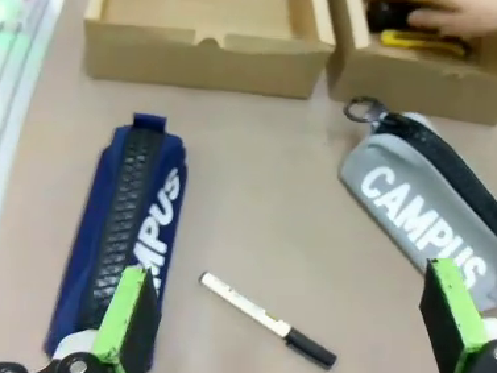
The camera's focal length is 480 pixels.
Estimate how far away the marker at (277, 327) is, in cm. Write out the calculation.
Physical size: about 13.7 cm
Edge pixels: (200, 276), (333, 365)
Size in the image = sqrt((333 - 200)^2 + (365 - 276)^2) = 160 px
Depth = focal length * physical size / size in the image = 480 * 13.7 / 160 = 41.1 cm
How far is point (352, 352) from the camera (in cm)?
39.8
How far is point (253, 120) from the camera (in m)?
0.50
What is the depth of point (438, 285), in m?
0.12
